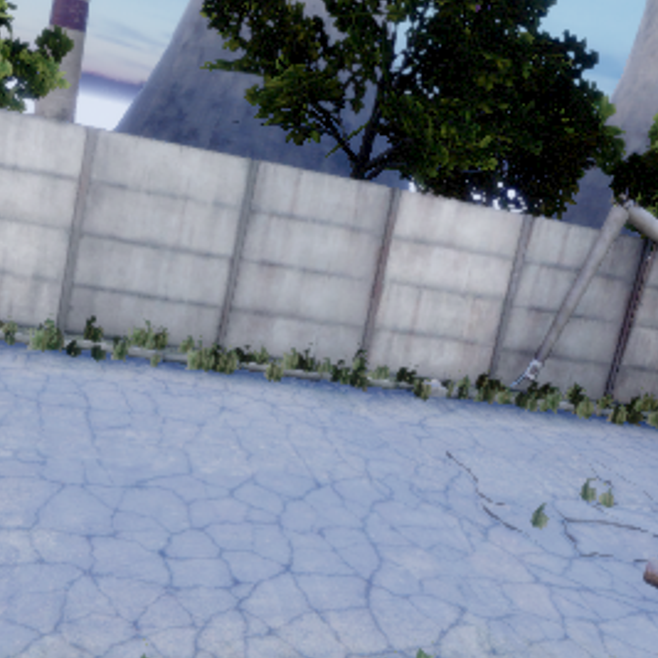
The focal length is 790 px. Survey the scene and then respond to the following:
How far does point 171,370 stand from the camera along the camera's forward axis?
1360 centimetres

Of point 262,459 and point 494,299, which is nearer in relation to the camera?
point 262,459

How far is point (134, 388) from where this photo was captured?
12402 mm

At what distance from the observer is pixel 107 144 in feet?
44.8

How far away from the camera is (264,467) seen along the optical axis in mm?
10558

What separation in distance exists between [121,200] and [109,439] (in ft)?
17.3

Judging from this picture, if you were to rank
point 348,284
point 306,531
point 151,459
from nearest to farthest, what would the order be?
1. point 306,531
2. point 151,459
3. point 348,284

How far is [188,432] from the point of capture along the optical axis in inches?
439

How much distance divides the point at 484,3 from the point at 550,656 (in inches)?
487

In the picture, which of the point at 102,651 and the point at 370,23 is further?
the point at 370,23

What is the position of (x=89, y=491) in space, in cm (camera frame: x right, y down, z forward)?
(-266, 178, 892)

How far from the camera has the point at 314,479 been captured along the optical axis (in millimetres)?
10513

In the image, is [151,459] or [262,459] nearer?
[151,459]

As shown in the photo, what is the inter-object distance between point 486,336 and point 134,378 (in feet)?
24.5

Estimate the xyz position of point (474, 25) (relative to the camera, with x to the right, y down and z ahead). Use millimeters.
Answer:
(2927, -6128, 15472)

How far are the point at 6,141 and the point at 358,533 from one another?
896cm

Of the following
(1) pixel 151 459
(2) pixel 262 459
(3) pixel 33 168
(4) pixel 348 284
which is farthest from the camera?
(4) pixel 348 284

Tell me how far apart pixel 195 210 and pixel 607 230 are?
27.8 feet

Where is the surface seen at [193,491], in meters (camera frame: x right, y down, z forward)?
(-1.60, 1.89, 9.45)

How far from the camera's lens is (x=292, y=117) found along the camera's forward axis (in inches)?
727

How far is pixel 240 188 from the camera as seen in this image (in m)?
14.4

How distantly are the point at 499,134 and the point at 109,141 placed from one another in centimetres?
992

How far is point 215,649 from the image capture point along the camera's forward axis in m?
6.79
